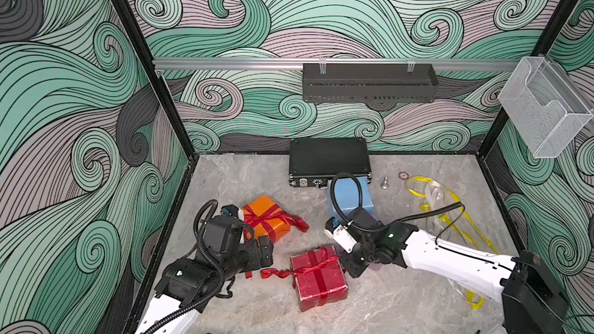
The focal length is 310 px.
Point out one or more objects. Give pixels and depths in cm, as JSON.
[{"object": "black hard case", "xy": [320, 161], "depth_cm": 116.1}]
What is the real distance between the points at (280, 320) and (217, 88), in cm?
77.6
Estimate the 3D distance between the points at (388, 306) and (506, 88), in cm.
76.4
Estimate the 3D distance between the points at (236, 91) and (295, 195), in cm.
41.9
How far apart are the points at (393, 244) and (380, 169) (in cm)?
62.9
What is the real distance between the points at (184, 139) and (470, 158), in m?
1.132
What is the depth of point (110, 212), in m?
0.817
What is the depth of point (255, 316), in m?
0.839
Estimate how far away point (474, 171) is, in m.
1.187
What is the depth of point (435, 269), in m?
0.548
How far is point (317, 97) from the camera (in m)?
1.062
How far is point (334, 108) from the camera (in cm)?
112.0
